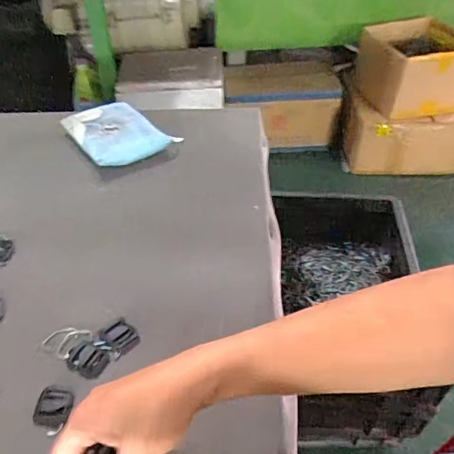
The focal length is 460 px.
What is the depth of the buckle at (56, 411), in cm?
40.3
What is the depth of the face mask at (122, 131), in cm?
70.6
